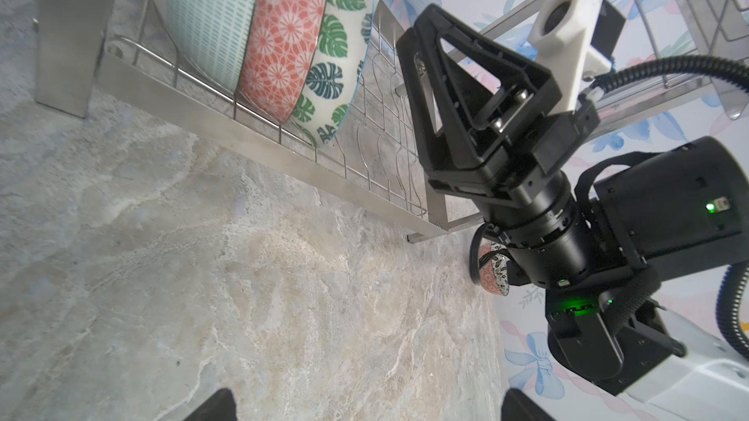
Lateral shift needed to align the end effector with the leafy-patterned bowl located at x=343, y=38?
left: 16 mm
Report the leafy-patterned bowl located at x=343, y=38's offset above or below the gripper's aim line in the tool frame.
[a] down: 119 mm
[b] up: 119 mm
[b] up: 119 mm
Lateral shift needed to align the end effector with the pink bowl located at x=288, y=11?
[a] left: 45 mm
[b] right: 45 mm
[a] left: 45 mm
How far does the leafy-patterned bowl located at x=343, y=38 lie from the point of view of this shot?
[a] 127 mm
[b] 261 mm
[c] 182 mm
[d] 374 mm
[c] 182 mm
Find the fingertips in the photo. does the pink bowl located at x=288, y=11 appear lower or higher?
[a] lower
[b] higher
[b] higher
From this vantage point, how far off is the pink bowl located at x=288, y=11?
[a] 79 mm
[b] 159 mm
[b] 159 mm
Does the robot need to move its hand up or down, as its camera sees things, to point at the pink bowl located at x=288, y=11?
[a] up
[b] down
[a] up
